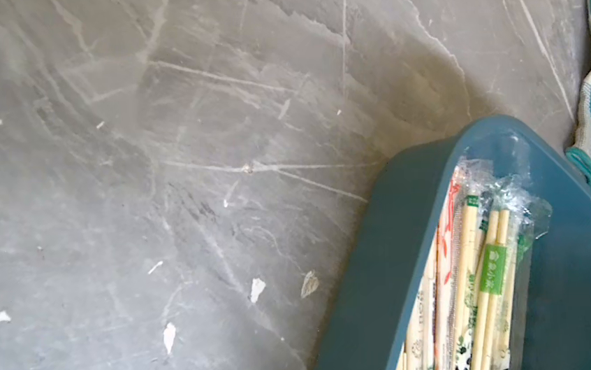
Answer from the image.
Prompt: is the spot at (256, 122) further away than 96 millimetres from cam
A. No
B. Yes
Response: B.

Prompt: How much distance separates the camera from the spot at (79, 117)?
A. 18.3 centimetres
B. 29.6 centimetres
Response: A.

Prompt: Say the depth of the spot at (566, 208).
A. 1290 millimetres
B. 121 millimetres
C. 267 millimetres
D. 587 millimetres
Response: C.

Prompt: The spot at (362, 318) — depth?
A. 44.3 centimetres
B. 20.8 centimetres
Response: B.

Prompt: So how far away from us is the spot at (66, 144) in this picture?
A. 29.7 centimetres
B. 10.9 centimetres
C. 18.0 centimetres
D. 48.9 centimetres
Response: C.

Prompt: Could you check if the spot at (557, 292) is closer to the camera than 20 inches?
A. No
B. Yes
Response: B.

